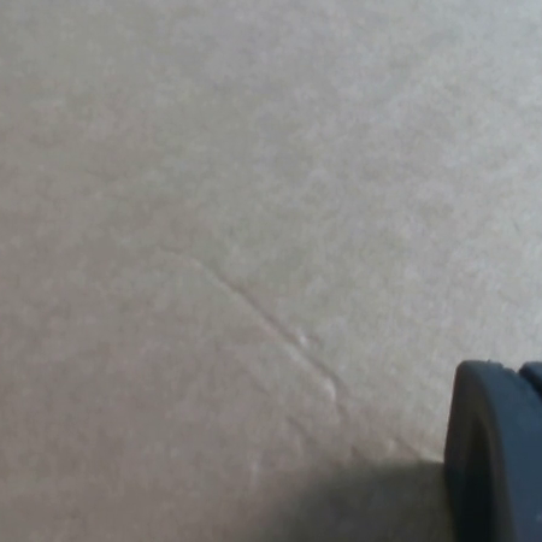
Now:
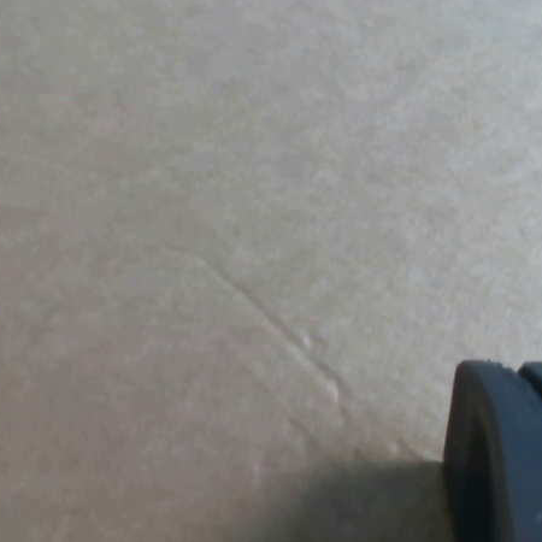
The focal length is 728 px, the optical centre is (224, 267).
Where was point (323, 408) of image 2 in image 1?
[320, 407]
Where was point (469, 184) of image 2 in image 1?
[463, 181]
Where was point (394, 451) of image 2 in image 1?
[391, 447]
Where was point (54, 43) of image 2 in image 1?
[48, 48]
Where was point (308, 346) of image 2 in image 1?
[305, 345]
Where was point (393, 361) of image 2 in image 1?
[389, 359]
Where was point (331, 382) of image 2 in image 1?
[328, 380]
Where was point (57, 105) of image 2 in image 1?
[51, 109]
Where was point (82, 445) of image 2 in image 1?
[81, 447]
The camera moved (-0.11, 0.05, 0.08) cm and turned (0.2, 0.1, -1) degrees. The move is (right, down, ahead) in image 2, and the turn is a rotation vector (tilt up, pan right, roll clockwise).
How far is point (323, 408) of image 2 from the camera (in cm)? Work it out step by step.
Same point in image 1: (320, 407)
Lens distortion: small
Corrected for the turn = (320, 407) rotated by (-0.2, -0.1, 1) degrees = (316, 411)
Disparity in x = 316 − 323 = -7 px, too small to triangulate
Depth ≈ 12.8 cm
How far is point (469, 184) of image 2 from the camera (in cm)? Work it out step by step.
Same point in image 1: (463, 181)
Lens distortion: small
Corrected for the turn = (463, 181) rotated by (-0.2, -0.1, 1) degrees = (463, 188)
Disparity in x = 463 − 469 = -6 px, too small to triangulate
Depth ≈ 16.8 cm
